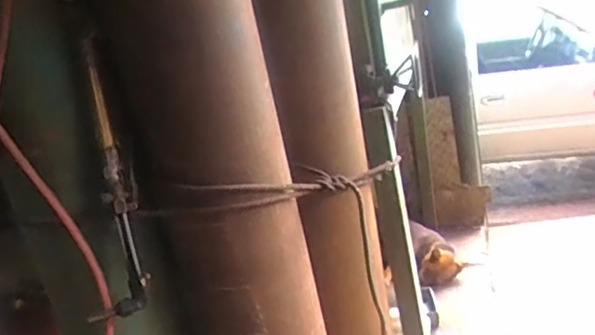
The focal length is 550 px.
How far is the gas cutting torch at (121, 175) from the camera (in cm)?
81.9
